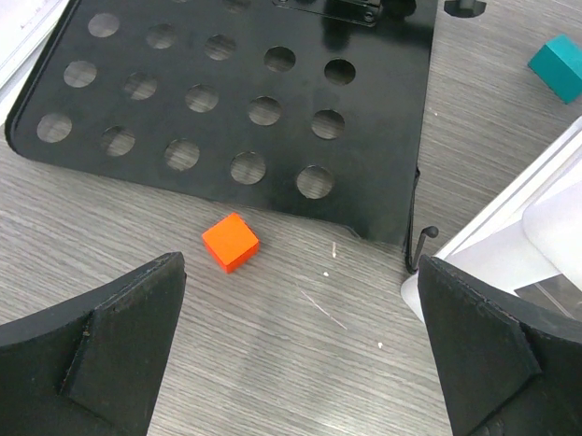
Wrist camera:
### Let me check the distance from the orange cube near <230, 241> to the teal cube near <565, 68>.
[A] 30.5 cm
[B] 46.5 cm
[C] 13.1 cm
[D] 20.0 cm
[A]

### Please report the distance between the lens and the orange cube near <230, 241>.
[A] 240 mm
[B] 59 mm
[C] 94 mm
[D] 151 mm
[A]

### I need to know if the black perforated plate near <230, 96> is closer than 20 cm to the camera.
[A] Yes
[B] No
[B]

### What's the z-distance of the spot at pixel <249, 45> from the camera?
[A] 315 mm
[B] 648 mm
[A]

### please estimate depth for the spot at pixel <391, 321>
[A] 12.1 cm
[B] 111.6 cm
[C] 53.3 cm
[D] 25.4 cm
[D]

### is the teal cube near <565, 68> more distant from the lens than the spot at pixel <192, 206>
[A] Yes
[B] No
[A]

